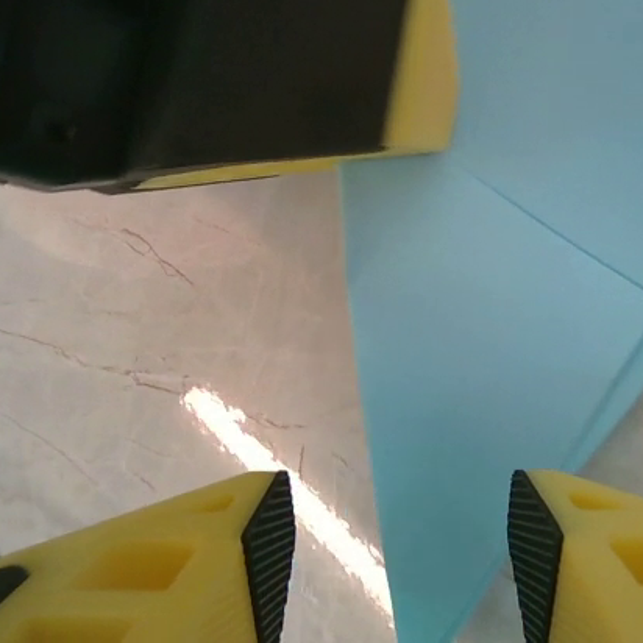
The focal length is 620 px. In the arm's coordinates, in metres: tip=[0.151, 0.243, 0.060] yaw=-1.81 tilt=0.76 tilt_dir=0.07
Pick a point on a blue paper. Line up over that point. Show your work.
Blue paper: at (497, 334)
Where the gripper would land: (463, 477)
Gap right in the image ≈ 0.010 m
Gap up in the image ≈ 0.032 m
Image right, in the arm's axes = (cos(yaw), sin(yaw)) = (cos(-1.81), sin(-1.81)) = (-0.237, -0.972)
Image up, in the arm's axes = (-sin(yaw), cos(yaw)) = (0.972, -0.237)
Move = gap right * image right + gap up * image up = 0.010 * (-0.237, -0.972) + 0.032 * (0.972, -0.237) = (0.029, -0.017) m
Goal = tip + move = (0.151, 0.243) + (0.029, -0.017) = (0.180, 0.226) m
Distance to move = sqrt(0.029^2 + (-0.017)^2) = 0.034 m
Lined up to begin with (within 0.02 m)? 0.034 >= 0.02, so no
